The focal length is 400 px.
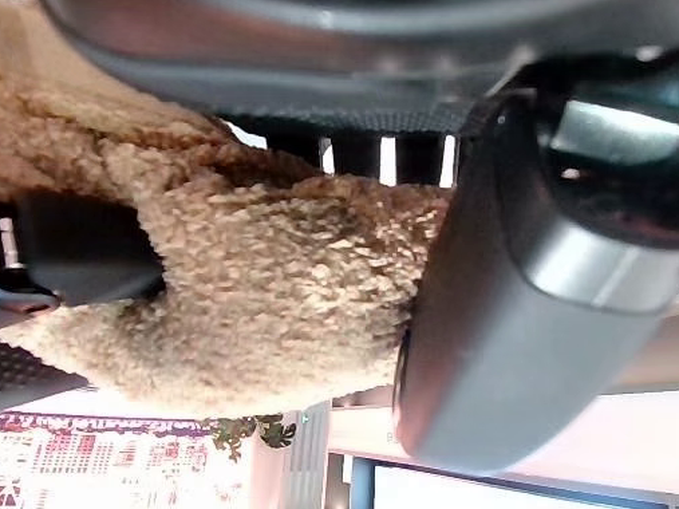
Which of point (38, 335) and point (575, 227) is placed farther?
point (38, 335)

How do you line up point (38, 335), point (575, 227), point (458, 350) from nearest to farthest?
point (575, 227), point (458, 350), point (38, 335)

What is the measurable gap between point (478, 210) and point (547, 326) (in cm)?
2.0

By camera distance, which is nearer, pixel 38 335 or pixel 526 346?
pixel 526 346

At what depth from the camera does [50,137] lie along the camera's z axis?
86 mm

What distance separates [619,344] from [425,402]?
3.9cm

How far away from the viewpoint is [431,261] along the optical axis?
0.261 ft

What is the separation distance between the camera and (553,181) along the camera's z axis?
0.051 m

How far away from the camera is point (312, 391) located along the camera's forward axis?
0.096 metres

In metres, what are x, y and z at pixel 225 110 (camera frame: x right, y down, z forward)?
(-0.020, -0.026, 0.074)

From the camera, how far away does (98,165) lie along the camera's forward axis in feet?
0.278

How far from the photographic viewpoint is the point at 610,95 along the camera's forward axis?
52mm

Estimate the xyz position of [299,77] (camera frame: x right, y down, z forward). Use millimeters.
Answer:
(-6, -27, 61)

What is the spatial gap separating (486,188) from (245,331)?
0.053 metres

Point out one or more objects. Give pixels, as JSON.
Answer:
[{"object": "cloth", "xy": [261, 271]}]

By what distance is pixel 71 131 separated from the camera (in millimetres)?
86

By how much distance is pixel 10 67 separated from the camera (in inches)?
3.56

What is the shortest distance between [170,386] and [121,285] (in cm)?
2.6
